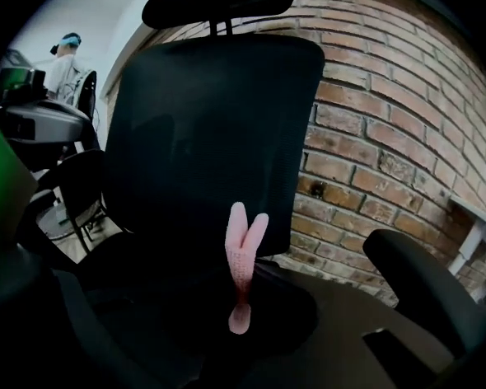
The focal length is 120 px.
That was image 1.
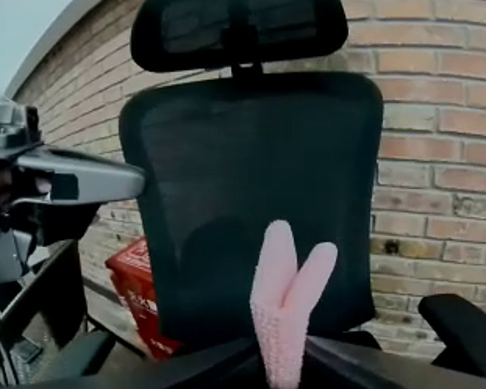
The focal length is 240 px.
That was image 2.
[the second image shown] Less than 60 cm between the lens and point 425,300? Yes.
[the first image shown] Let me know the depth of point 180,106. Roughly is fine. 22 cm.
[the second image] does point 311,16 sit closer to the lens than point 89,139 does Yes.
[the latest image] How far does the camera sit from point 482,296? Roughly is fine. 42 cm.
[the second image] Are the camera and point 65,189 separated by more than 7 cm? Yes.
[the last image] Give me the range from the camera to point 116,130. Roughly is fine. 89 cm.
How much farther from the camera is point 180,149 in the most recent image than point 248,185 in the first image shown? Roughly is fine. 26 cm.
